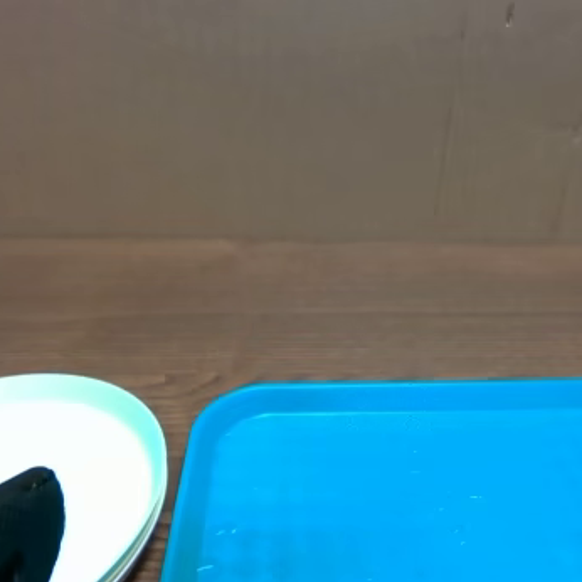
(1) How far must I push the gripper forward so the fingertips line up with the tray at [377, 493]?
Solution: ~15.6 cm
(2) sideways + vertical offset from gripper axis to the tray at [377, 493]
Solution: 2.8 cm to the right, then 15.6 cm down
